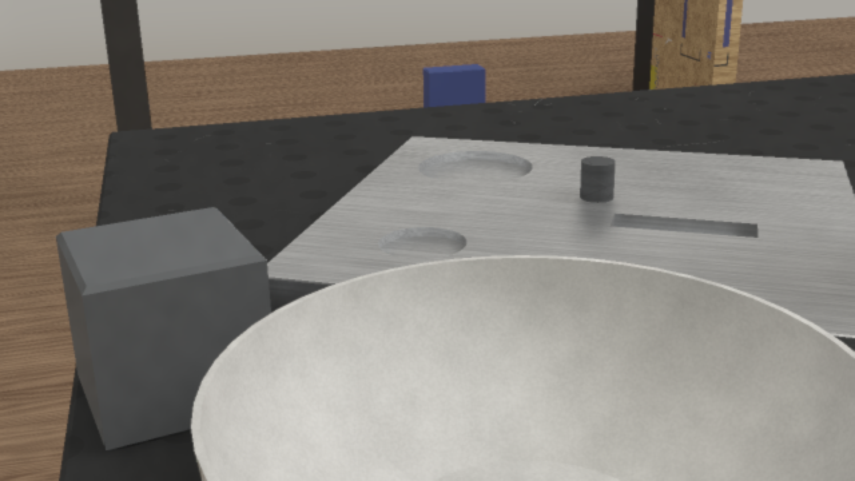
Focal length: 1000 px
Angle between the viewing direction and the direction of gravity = 69 degrees
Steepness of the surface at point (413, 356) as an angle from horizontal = 50 degrees
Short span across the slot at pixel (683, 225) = 0.014 m
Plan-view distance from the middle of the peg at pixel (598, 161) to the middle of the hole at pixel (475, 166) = 0.063 m
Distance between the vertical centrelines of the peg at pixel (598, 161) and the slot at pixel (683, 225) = 0.042 m
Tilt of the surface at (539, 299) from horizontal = 67 degrees
